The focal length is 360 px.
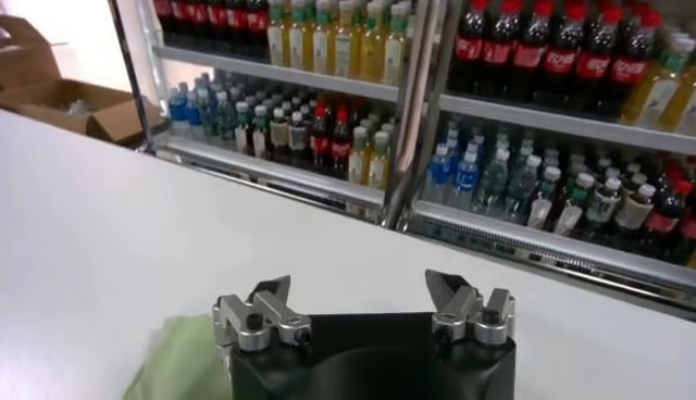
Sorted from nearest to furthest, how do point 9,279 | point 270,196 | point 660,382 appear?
point 660,382 < point 9,279 < point 270,196

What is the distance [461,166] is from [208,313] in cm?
89.9

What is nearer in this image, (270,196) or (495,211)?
(270,196)

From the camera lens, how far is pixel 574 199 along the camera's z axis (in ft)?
3.168

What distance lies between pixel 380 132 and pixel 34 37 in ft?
7.958

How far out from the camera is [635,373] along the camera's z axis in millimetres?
249

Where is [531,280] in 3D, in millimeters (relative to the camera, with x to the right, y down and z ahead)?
(156, 67, 313)

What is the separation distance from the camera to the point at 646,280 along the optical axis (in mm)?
948

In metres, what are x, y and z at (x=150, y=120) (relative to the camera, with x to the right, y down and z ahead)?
(-0.751, -0.313, 1.335)

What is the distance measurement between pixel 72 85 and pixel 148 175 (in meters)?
2.514

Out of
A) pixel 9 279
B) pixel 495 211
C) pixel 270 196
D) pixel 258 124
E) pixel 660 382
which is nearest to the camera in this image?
pixel 660 382

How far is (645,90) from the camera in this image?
2.669 ft

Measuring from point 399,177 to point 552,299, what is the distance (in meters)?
0.784

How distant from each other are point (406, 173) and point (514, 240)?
1.186 feet

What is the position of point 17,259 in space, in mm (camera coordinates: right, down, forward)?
(-280, 46, 300)

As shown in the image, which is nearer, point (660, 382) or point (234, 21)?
point (660, 382)

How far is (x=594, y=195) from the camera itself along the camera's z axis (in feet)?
3.082

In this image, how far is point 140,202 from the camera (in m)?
0.372

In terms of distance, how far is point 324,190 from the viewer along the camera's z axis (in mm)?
1181

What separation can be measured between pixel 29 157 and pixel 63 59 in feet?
8.181

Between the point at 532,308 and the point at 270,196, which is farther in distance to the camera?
the point at 270,196

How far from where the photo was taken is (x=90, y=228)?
13.20 inches

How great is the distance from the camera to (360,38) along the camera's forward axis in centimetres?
98.9
